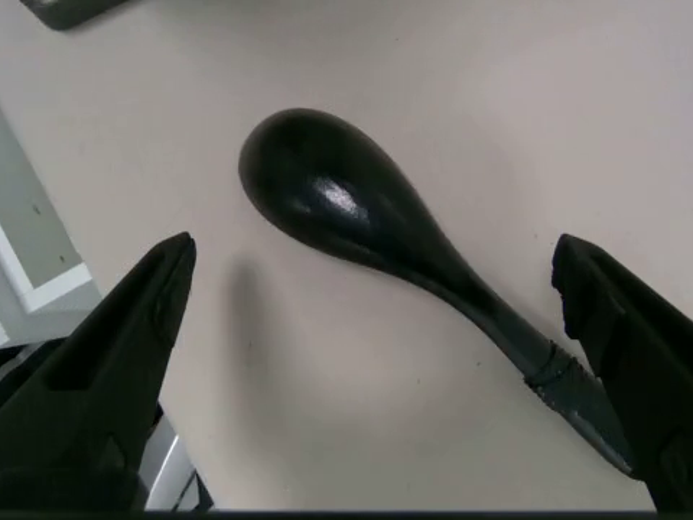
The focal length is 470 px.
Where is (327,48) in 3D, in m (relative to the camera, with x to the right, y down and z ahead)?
(-0.007, -0.073, 0.162)

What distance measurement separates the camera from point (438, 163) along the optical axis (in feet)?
0.53

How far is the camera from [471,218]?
161 millimetres

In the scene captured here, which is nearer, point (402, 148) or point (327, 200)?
point (327, 200)

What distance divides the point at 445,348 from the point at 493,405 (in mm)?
25

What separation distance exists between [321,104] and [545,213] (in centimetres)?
8.6

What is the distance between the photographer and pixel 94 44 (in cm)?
15.8

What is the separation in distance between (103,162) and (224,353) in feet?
0.25

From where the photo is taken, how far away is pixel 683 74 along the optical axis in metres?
0.17

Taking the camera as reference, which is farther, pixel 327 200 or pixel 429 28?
pixel 429 28

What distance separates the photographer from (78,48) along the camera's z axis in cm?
15.8

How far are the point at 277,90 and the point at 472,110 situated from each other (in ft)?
0.22

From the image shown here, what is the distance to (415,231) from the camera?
0.436ft

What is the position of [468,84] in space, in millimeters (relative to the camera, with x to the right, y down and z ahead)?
(42, -61, 164)

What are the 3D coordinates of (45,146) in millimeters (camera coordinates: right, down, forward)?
(-101, -38, 156)

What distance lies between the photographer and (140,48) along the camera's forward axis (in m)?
0.16

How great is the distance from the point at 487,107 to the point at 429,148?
0.083 feet

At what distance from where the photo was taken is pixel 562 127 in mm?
165

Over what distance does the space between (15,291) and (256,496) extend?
385 mm

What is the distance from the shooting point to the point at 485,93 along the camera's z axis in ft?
0.54
